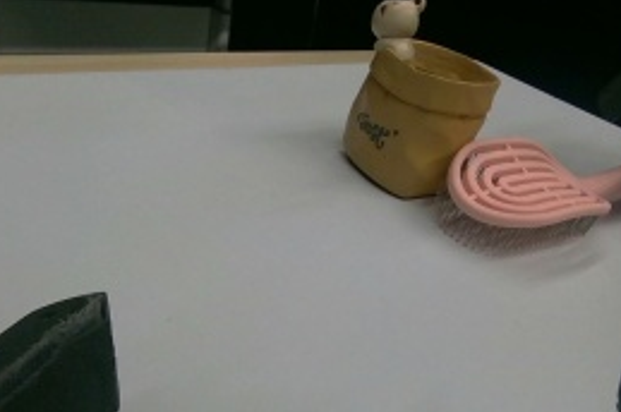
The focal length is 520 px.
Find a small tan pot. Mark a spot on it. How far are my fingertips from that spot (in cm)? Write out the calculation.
Where the fingertips would meet: at (365, 312), depth ≈ 11.4 cm
Small tan pot: at (418, 118), depth ≈ 29.7 cm
Forward = object depth - fingertip depth = 29.7 - 11.4 = 18.3 cm
Right of the fingertips ≈ 4.6 cm
Down from the fingertips ≈ -9.9 cm
Straight-line distance = √(forward² + right² + down²) = √(18.3² + 4.6² + (-9.9)²) = 21.3 cm
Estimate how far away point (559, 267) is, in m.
0.31
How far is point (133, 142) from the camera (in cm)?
31.0
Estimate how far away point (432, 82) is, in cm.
28.4
